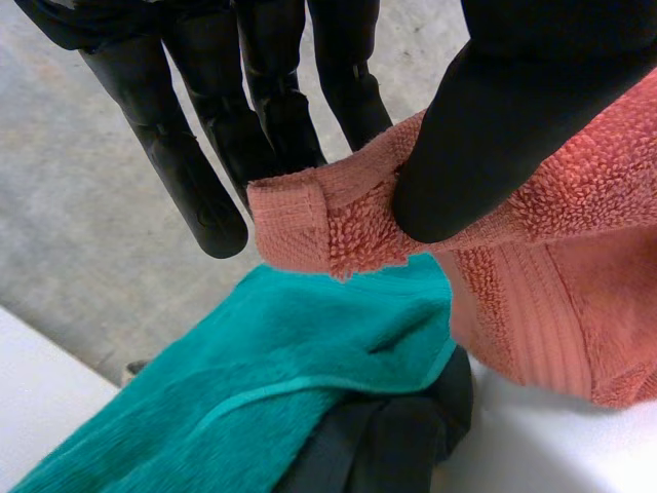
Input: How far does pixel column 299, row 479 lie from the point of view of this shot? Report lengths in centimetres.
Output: 18.6 cm.
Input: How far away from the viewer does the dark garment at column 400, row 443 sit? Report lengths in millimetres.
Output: 198 mm.
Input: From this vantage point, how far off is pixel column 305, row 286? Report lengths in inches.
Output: 12.3 in.
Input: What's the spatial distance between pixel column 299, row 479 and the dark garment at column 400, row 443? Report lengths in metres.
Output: 0.052 m.
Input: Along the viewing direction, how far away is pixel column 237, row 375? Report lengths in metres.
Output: 0.219 m.
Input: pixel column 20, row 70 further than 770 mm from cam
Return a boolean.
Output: False
